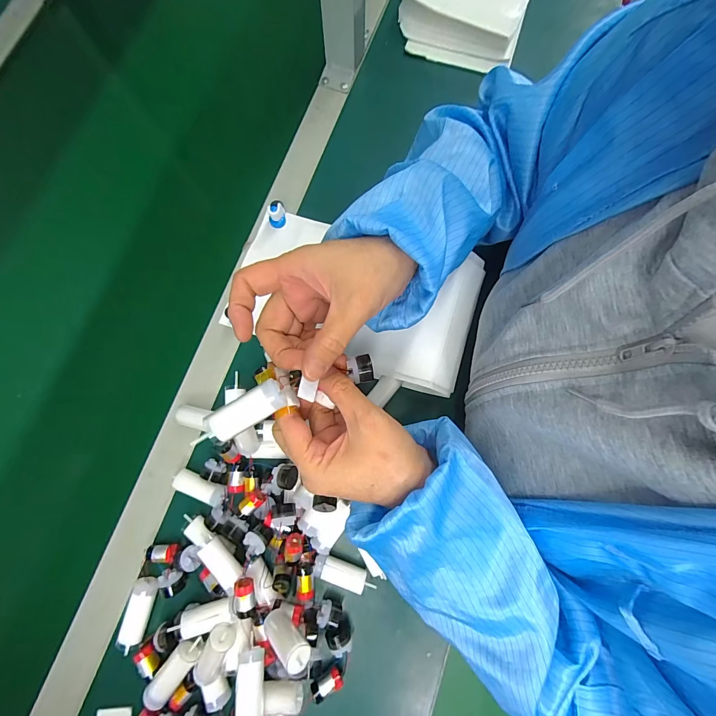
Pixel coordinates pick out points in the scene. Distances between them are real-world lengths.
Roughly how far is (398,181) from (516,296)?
0.415ft

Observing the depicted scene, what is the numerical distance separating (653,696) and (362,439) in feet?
0.663

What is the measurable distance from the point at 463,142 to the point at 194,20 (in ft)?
2.308

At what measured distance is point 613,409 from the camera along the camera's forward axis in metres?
0.179

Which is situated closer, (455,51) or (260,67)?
(455,51)

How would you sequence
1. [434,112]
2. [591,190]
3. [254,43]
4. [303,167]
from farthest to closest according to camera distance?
[254,43], [303,167], [434,112], [591,190]

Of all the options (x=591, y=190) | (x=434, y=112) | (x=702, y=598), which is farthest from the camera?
(x=434, y=112)

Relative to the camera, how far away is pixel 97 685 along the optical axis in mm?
317

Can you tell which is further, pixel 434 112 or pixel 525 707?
pixel 434 112

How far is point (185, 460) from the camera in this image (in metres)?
0.351

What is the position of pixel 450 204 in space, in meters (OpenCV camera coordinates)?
(0.069, -0.115, 0.258)

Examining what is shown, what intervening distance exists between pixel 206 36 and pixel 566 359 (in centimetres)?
89.4

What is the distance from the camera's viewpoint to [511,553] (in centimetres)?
21.9

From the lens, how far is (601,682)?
220 mm

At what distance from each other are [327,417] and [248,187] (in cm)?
89.7

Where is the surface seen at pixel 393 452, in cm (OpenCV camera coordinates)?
(2.2, 6.0, 21.9)

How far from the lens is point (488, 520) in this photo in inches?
8.72

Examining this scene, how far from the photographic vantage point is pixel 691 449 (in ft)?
0.504

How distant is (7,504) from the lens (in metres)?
0.402

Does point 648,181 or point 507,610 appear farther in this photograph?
point 507,610

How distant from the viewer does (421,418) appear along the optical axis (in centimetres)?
35.4

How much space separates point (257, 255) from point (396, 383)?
21.8 cm

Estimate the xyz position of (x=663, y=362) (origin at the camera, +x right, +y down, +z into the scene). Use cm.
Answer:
(15.6, 0.3, 17.6)
